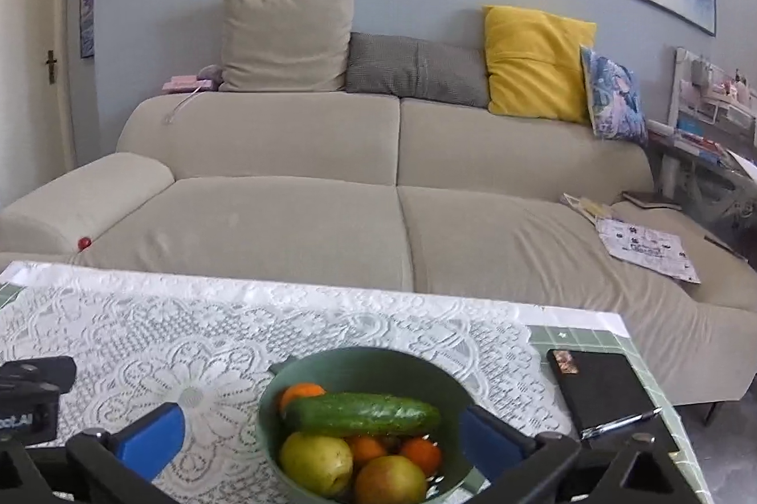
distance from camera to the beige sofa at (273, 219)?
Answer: About 95.0 cm from the camera.
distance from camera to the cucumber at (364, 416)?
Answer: About 36.0 cm from the camera.
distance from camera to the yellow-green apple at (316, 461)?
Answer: About 34.1 cm from the camera.
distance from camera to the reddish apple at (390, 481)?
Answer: About 32.3 cm from the camera.
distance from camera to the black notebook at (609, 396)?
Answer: About 45.9 cm from the camera.
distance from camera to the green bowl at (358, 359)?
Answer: About 43.8 cm from the camera.
